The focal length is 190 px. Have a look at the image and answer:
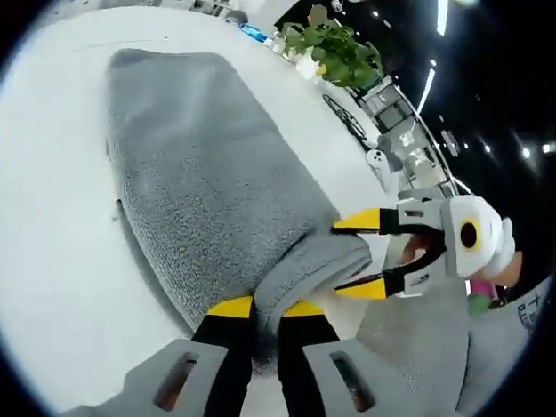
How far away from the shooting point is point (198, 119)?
14.3 centimetres

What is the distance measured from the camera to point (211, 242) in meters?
0.109

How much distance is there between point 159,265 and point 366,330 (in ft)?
0.813

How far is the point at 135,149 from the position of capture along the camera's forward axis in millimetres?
100

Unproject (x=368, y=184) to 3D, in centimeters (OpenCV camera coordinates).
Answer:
(21.9, -5.8, 41.5)

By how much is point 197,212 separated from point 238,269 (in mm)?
45

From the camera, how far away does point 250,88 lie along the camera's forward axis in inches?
10.39

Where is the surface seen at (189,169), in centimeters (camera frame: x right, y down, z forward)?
(-6.2, -2.8, 12.0)

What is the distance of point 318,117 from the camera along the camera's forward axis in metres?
0.402

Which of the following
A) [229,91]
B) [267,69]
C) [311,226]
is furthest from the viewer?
[267,69]

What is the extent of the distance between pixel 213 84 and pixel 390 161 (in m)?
0.648

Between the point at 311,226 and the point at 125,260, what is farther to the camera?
the point at 311,226

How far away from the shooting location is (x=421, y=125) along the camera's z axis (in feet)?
14.425

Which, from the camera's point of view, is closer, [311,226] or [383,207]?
[311,226]

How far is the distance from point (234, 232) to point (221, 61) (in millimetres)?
245

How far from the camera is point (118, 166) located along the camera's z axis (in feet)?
0.292

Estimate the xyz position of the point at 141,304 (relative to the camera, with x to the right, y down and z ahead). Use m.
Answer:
(-0.078, 0.055, 0.076)

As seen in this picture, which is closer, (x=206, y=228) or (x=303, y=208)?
(x=206, y=228)

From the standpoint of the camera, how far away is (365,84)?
0.508 m

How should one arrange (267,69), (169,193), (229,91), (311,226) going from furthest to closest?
(267,69), (229,91), (311,226), (169,193)

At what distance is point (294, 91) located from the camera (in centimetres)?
40.1

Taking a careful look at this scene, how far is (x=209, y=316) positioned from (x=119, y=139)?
13.3 centimetres

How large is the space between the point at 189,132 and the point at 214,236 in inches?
3.44
